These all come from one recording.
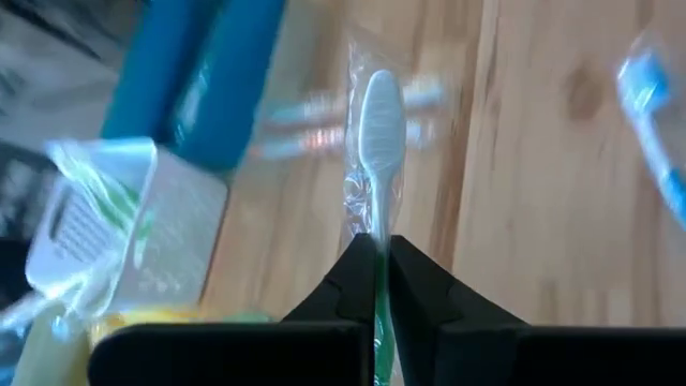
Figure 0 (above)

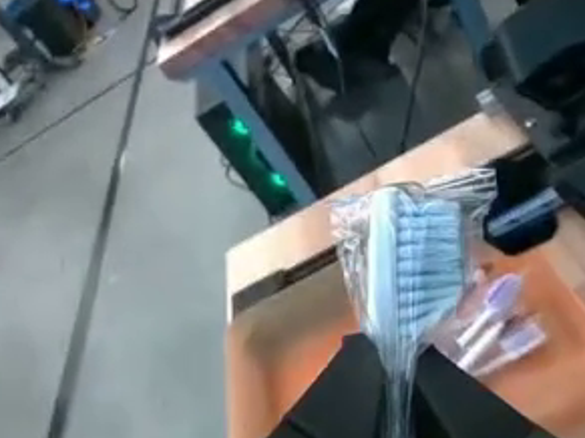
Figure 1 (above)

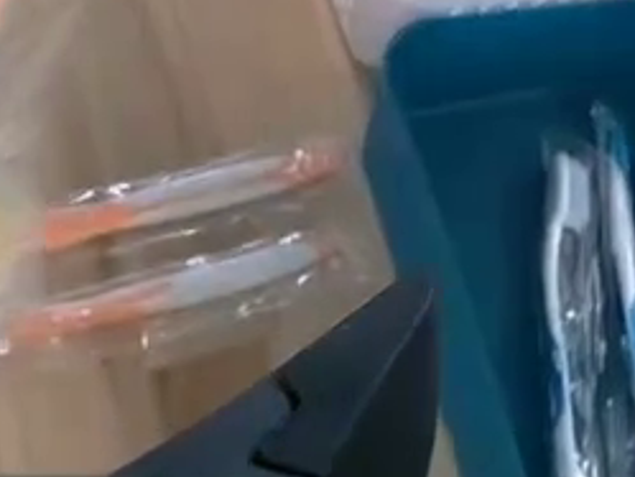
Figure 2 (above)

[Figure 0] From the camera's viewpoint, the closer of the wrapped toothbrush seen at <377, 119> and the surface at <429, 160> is the wrapped toothbrush seen at <377, 119>.
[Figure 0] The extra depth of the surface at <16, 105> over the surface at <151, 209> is 351 cm.
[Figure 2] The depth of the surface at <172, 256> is 30 cm.
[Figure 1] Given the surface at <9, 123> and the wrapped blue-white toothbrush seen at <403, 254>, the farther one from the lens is the surface at <9, 123>.
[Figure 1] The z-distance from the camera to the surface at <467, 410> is 8 cm.
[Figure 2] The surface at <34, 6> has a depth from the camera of 31 cm.
